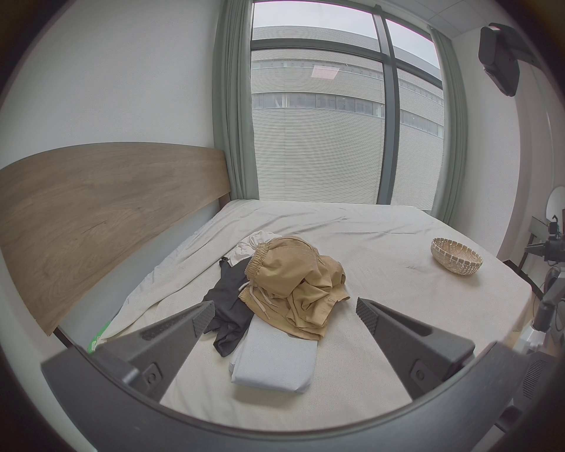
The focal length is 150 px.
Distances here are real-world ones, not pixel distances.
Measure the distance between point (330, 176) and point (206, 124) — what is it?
1.227 metres

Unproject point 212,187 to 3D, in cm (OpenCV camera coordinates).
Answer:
(-51.1, -28.3, 104.6)

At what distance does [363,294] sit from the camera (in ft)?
1.348

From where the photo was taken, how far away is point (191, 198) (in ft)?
2.592

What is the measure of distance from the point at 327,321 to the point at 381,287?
234mm

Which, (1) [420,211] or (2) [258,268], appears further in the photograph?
(1) [420,211]

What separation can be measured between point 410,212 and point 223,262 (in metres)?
1.557

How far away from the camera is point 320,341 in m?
0.291

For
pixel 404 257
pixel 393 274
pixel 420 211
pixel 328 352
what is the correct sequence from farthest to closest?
pixel 420 211 > pixel 404 257 > pixel 393 274 > pixel 328 352

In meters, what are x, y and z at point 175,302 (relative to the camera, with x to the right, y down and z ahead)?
(-0.307, 0.223, 0.358)

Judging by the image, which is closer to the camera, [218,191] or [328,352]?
[328,352]

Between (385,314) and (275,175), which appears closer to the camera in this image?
(385,314)

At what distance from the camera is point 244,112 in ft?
3.521

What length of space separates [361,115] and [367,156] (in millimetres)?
427

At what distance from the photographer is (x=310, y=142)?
4.383 feet

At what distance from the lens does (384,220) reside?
953mm

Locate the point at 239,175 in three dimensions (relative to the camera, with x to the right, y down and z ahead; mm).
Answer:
(-382, -460, 1334)

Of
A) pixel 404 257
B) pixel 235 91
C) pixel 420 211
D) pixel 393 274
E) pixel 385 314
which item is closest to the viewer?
pixel 385 314

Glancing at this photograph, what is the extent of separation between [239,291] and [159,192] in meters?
0.559

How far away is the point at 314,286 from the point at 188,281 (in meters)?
0.404

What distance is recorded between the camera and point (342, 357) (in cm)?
24.9

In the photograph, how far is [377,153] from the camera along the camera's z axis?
1.336 meters

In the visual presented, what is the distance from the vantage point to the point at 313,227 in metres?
0.848
